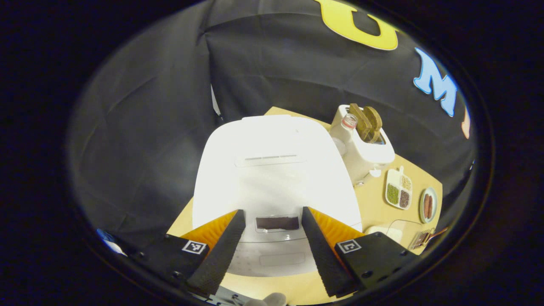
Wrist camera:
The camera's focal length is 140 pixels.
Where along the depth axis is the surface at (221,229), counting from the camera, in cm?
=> 10.0 cm or so.
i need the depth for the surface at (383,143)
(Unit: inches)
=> That's 11.2 in.
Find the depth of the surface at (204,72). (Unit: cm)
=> 51.7 cm.
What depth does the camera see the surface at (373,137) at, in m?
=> Roughly 0.283 m.
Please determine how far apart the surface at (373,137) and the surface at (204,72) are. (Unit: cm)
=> ~79.3 cm
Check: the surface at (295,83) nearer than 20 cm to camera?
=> nope
